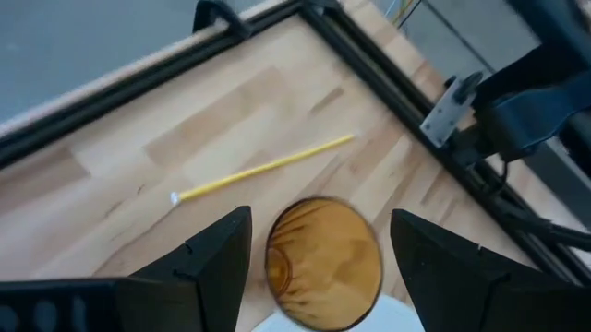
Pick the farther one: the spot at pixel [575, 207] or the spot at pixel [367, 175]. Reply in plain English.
The spot at pixel [575, 207] is the farther one.
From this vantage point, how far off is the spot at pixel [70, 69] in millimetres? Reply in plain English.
It's 1142 mm away.
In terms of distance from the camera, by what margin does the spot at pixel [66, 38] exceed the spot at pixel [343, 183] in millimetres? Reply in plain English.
It's 761 mm deeper.
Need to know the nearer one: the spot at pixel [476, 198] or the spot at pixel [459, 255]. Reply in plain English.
The spot at pixel [459, 255] is in front.
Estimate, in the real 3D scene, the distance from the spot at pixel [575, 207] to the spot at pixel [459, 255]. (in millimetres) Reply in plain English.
Best guess: 804 mm.
